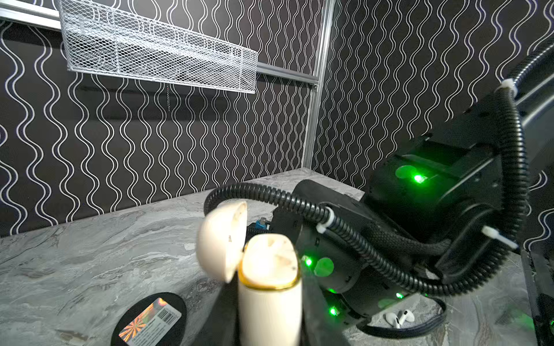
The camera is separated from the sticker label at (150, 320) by 0.252 metres.
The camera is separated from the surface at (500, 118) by 0.130 metres.
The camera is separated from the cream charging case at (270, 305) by 0.057 metres.
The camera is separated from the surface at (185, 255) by 0.388 metres.
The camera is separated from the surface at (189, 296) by 0.311 metres.
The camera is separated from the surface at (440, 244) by 0.124 metres.
